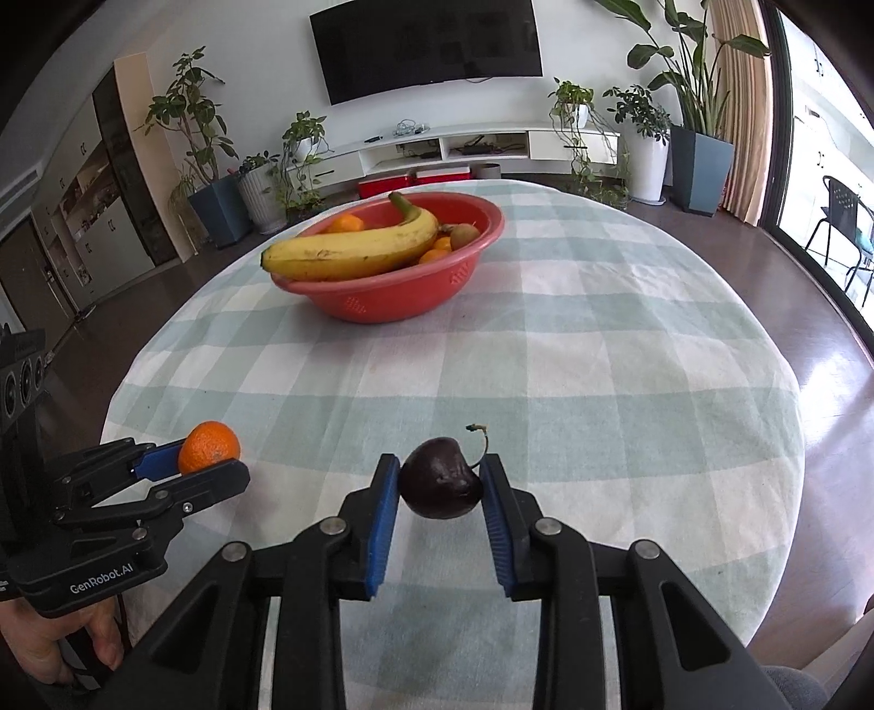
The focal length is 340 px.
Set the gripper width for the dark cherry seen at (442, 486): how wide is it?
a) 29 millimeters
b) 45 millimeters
a
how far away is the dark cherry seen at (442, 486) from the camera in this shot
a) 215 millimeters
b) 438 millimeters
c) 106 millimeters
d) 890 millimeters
c
